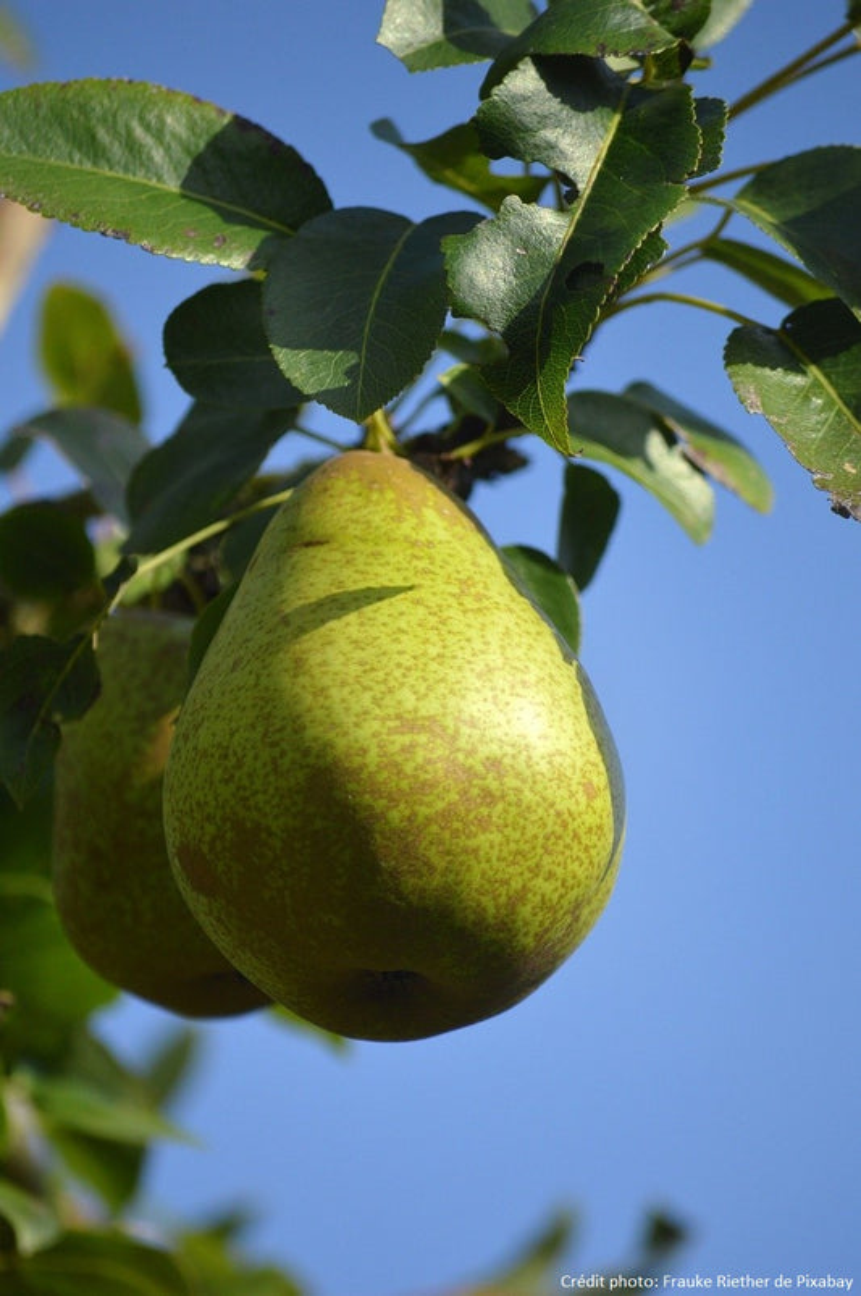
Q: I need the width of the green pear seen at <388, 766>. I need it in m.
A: 0.071 m
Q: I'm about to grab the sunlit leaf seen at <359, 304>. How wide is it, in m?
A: 0.034 m
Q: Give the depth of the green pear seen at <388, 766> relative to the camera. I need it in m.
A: 0.343 m
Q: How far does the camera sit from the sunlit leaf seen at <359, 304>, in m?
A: 0.383 m
